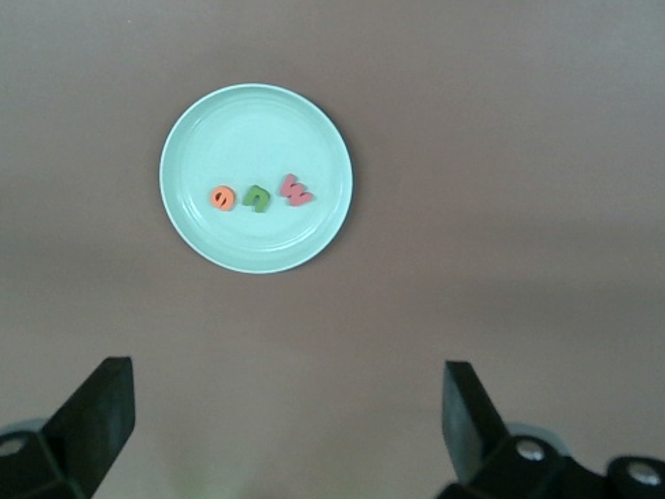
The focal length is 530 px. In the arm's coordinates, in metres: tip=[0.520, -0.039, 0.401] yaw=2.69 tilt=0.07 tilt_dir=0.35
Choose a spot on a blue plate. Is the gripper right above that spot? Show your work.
Blue plate: at (252, 134)
Spot straight below the gripper: (332, 175)
Error right in the image ≈ -0.083 m
Error up in the image ≈ 0.042 m
Image right, in the arm's axes = (cos(yaw), sin(yaw)) = (cos(2.69), sin(2.69)) = (-0.900, 0.436)
Image up, in the arm's axes = (-sin(yaw), cos(yaw)) = (-0.436, -0.900)
Move = error right * image right + error up * image up = -0.083 * (-0.900, 0.436) + 0.042 * (-0.436, -0.900) = (0.056, -0.074) m
New position = tip + move = (0.520, -0.039) + (0.056, -0.074) = (0.576, -0.113) m
Length of the move = sqrt(0.056^2 + (-0.074)^2) = 0.093 m
Lined up (within 0.02 m)? 0.093 >= 0.02, so no
